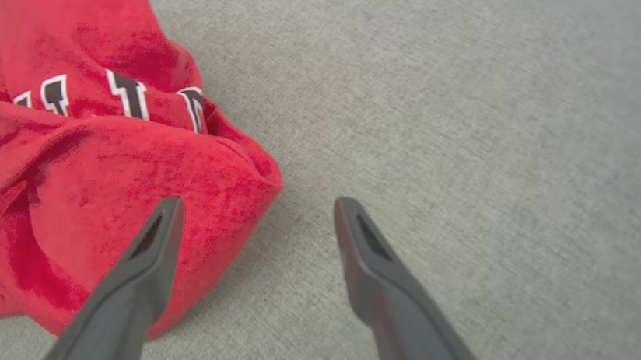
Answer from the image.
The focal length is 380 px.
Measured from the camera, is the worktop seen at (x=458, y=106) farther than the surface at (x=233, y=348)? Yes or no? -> Yes
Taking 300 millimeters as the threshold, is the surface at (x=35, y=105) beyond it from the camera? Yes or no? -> No
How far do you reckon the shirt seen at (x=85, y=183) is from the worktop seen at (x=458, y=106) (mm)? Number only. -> 191
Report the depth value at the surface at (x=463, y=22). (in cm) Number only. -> 25.2
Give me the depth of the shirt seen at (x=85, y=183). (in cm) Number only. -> 12.6
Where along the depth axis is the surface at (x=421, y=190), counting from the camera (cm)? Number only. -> 20.0
